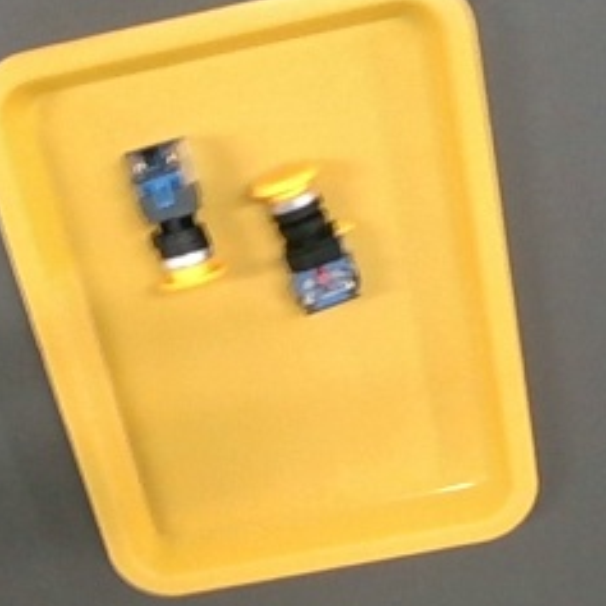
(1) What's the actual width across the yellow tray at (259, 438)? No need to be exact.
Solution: 10 in.
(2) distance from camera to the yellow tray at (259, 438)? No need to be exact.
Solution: 24 in.
